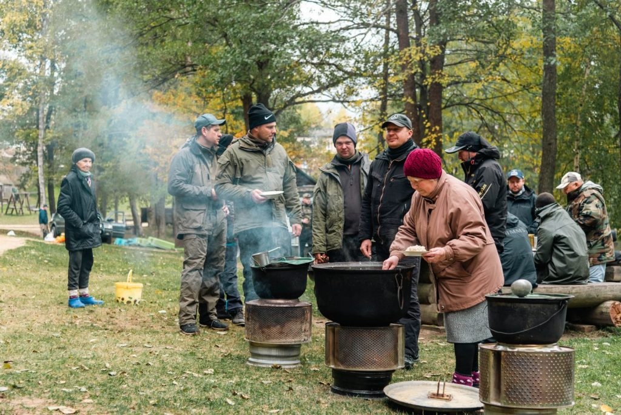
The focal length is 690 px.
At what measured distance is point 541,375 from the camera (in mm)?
3617

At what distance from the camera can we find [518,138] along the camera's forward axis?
22.2 metres

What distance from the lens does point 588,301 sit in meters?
7.80

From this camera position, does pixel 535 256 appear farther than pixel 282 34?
No

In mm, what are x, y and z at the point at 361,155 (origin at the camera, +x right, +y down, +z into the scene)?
(491, -508, 6691)

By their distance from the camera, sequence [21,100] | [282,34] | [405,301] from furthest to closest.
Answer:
[21,100] > [282,34] > [405,301]

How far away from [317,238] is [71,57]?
1737 centimetres

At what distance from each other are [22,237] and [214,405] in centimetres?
1862

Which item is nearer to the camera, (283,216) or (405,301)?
(405,301)

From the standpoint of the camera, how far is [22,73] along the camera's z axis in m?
25.3

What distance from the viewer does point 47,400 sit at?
172 inches

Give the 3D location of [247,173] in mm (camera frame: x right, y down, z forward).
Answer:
(-602, -323, 6617)

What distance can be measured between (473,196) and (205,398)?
7.21 feet

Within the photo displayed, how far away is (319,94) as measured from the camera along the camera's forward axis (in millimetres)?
21531

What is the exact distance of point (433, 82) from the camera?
59.2 feet

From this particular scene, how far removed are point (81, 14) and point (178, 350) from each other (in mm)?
17656

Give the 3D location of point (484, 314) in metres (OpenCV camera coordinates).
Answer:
(1.14, 0.70, 4.50)

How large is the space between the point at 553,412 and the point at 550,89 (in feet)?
41.8

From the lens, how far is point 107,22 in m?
19.6

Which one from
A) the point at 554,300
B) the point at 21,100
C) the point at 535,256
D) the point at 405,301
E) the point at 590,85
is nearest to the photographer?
the point at 554,300

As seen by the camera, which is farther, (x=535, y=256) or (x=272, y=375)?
(x=535, y=256)

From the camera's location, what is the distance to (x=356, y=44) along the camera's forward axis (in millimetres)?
18734

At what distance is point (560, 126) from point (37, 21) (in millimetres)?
17660
